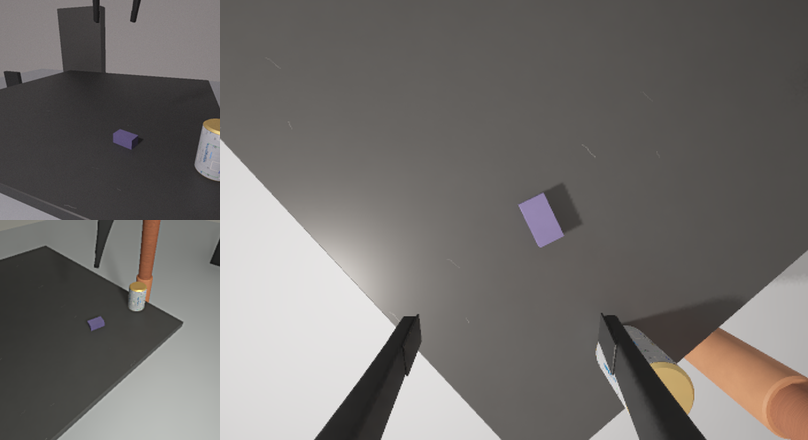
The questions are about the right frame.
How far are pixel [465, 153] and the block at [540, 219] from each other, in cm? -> 13
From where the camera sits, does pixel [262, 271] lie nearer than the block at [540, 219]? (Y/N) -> N
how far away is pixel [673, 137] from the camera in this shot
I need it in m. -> 0.43
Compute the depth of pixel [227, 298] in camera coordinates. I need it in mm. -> 1117
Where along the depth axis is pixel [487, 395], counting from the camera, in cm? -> 44
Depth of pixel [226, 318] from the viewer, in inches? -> 44
